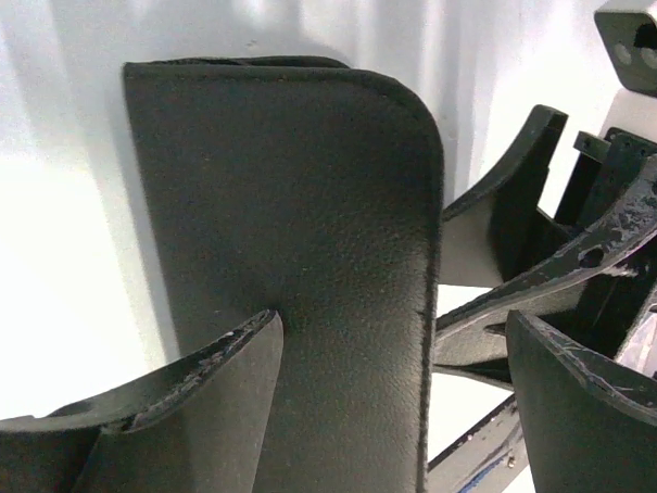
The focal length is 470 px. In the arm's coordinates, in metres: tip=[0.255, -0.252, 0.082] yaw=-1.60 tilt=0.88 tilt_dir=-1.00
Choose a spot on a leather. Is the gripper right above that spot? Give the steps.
Leather: pixel (289, 147)
Where the gripper would land: (394, 320)
Offset right in the picture: about -0.017 m
Offset up in the picture: about 0.054 m
Picture right, in the arm's axes = (cos(yaw), sin(yaw)) = (cos(-1.60), sin(-1.60)) = (-0.029, -1.000)
Picture up, in the arm's axes = (-sin(yaw), cos(yaw)) = (1.000, -0.029)
Move = offset right * picture right + offset up * picture up = -0.017 * (-0.029, -1.000) + 0.054 * (1.000, -0.029) = (0.054, 0.015) m
Goal = tip + move = (0.255, -0.252) + (0.054, 0.015) = (0.309, -0.237) m
Length of the move = sqrt(0.054^2 + 0.015^2) = 0.056 m
Lined up (within 0.02 m)? 0.056 >= 0.02, so no
